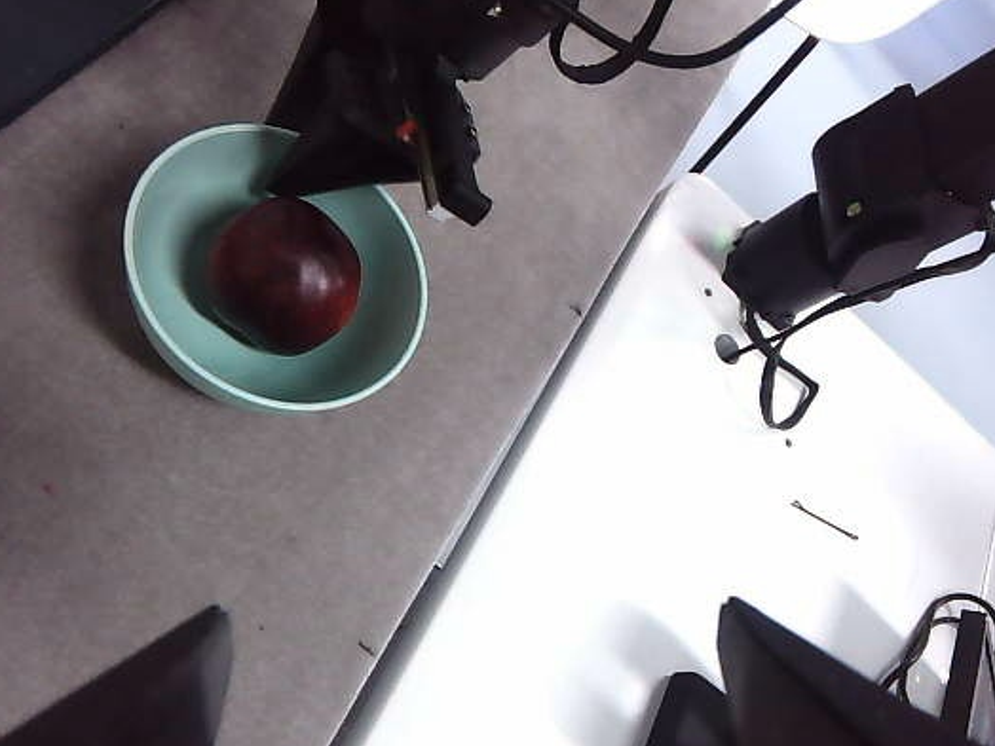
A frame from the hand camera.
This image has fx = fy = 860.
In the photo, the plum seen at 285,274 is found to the left of the gripper.
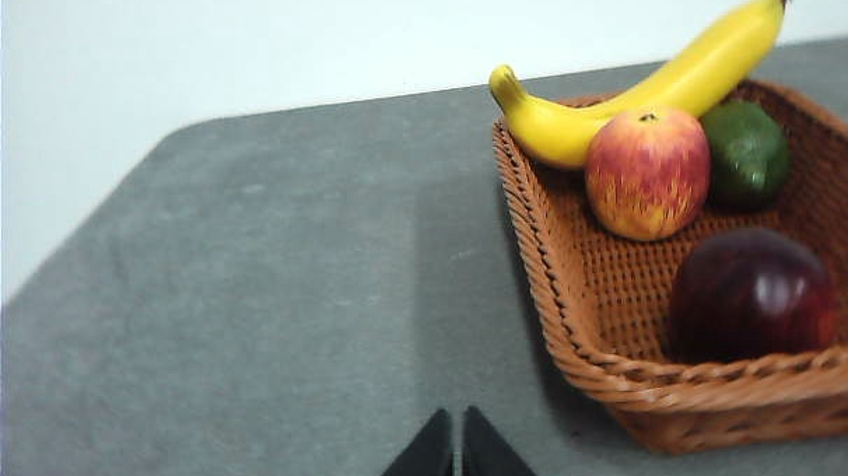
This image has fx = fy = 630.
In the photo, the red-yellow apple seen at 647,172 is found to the right of the gripper.
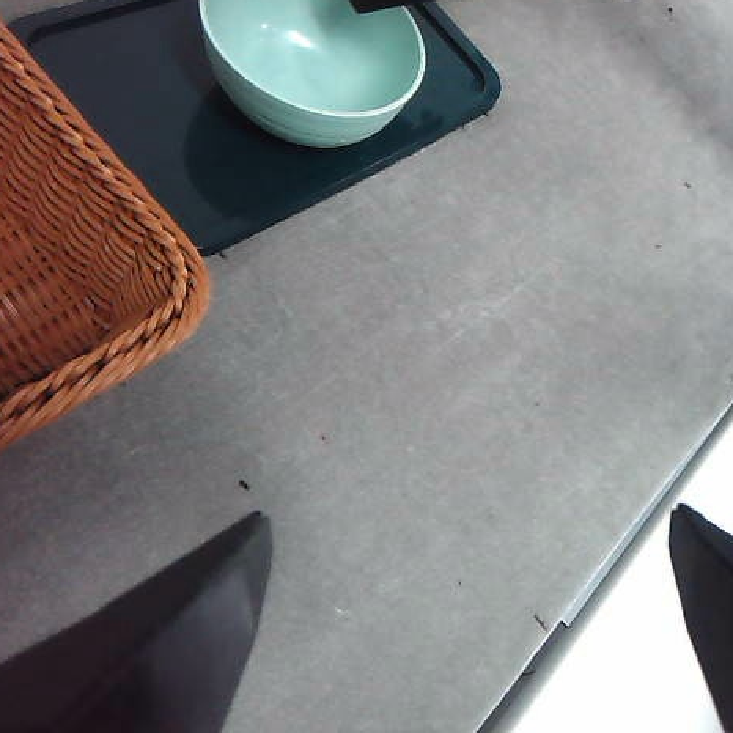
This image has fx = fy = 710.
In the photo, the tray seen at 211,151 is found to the left of the gripper.
